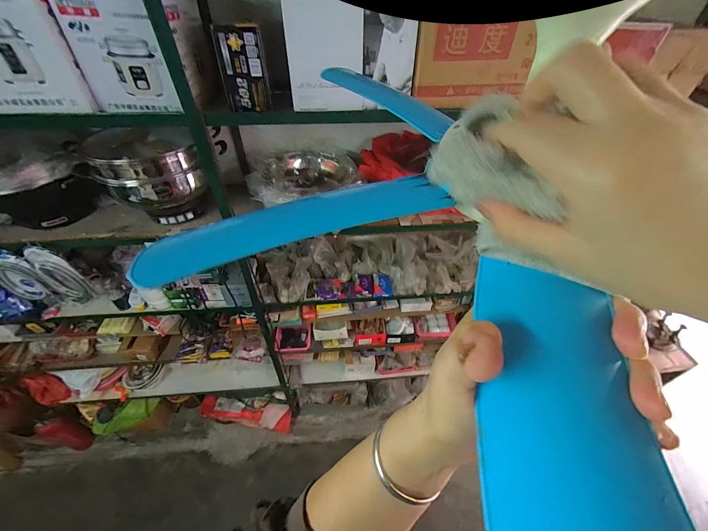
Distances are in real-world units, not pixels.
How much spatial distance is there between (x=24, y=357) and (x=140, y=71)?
1877 mm

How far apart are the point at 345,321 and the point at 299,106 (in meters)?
1.061

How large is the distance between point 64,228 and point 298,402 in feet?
5.362

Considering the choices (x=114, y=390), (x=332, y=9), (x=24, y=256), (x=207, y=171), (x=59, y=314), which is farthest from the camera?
(x=114, y=390)

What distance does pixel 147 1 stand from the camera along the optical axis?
27.32 inches

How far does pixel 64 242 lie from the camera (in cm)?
114.2

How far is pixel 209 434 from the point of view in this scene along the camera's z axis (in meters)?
2.221

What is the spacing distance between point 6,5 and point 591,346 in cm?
133.3

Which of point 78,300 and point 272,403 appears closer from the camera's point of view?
point 78,300

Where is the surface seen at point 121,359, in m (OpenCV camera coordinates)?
(-1.368, 0.552, 1.755)

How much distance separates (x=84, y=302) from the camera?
1481mm

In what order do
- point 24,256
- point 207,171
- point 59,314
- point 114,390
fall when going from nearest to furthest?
point 207,171 < point 24,256 < point 59,314 < point 114,390

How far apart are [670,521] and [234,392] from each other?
241.1 cm

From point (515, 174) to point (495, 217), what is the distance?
0.029 metres

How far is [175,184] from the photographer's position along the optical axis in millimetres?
1040

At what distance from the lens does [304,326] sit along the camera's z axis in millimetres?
1643

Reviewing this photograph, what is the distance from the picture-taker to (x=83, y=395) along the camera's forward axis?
1.884 meters

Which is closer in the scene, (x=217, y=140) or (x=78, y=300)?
(x=217, y=140)

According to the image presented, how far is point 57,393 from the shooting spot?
1.955 metres

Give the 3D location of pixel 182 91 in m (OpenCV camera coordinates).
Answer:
(-0.469, -0.475, 0.817)

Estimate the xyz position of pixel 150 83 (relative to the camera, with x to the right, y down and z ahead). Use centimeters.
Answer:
(-57.1, -51.2, 84.0)

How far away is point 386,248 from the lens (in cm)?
148.1

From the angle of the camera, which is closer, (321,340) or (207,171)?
(207,171)
